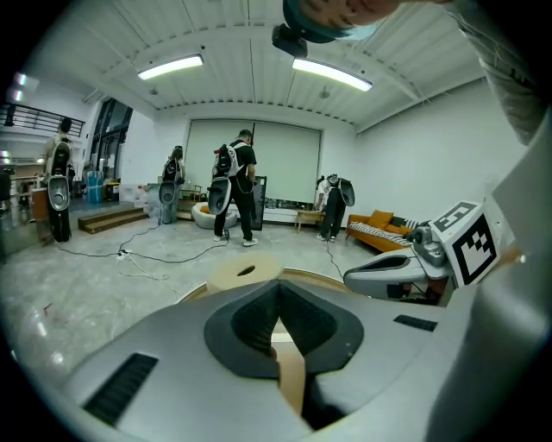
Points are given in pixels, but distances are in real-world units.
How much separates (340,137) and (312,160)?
1029 mm

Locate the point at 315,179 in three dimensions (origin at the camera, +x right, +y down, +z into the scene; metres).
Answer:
(1.071, -1.056, 3.436)

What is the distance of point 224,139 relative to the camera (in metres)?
3.13

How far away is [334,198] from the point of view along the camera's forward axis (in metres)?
2.32

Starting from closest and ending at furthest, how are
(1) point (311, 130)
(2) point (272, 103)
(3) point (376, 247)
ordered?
(3) point (376, 247)
(2) point (272, 103)
(1) point (311, 130)

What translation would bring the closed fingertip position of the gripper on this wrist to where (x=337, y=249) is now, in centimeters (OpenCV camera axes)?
(108.5, 50.1, 205.5)

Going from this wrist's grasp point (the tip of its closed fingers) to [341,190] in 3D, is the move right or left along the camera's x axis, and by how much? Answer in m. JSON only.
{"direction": "right", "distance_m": 1.216}

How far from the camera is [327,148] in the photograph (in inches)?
122.60

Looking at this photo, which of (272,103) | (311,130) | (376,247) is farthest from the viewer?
(311,130)

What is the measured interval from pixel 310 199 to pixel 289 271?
10.683 ft

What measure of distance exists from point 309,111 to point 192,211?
3.81m

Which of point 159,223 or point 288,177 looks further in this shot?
point 288,177

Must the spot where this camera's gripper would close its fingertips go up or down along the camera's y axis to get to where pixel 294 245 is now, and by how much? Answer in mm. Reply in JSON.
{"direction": "down", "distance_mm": 413}

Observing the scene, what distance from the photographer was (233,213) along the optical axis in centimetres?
275.6

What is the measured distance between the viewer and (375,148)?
265.5 cm

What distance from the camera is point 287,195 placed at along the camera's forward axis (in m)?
3.49

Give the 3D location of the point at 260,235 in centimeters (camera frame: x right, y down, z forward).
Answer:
(-29.5, 32.4, 243.0)

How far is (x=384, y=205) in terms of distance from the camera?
2426mm

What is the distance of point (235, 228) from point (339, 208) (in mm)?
2102

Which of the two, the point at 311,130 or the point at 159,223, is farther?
the point at 311,130

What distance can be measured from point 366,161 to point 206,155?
4445 mm

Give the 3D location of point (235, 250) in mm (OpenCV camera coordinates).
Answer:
(-555, 439, 1669)

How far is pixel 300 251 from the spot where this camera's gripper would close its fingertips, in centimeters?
192.4

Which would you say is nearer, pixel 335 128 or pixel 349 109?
pixel 349 109

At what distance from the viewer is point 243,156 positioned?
1467 mm

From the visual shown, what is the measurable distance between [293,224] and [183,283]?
9.226 feet

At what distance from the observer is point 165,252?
1254 mm
